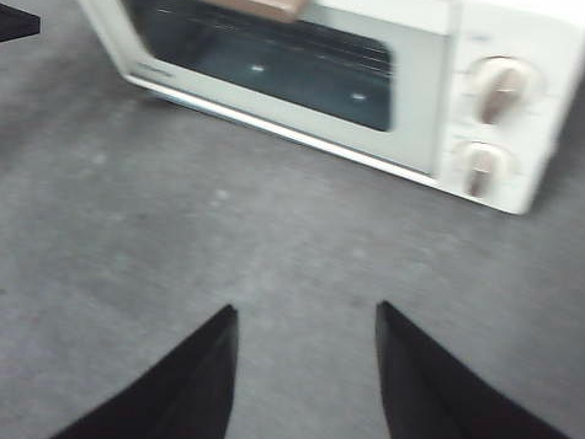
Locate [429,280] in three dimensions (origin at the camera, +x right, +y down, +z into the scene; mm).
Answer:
(101, 45, 412)

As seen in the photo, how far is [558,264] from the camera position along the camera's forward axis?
40.6cm

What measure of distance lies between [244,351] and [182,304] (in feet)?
0.20

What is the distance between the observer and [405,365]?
0.09m

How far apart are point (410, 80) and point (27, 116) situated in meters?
0.39

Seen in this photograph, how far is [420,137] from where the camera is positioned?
37.8cm

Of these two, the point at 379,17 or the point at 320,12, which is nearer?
the point at 379,17

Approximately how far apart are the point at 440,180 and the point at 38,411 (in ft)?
1.08

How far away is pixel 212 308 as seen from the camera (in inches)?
16.62

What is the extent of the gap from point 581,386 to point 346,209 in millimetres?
204

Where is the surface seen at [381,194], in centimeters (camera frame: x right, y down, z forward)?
(7.3, -2.0, 45.3)

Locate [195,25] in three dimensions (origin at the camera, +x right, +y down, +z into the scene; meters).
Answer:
(-0.076, -0.153, 0.431)

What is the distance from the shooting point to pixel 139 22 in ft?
1.46

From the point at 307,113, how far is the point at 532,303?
0.21 m

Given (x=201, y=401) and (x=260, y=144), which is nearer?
(x=201, y=401)

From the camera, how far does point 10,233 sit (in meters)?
0.48

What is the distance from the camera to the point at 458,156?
0.37 m

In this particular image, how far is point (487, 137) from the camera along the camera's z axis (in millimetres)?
341

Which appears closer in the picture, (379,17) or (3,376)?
(379,17)

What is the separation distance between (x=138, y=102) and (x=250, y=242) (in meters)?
0.20

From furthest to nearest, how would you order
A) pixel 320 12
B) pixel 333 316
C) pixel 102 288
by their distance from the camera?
pixel 102 288 → pixel 333 316 → pixel 320 12

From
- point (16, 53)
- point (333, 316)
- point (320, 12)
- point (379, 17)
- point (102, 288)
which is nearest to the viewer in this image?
point (379, 17)

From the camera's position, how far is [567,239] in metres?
0.41
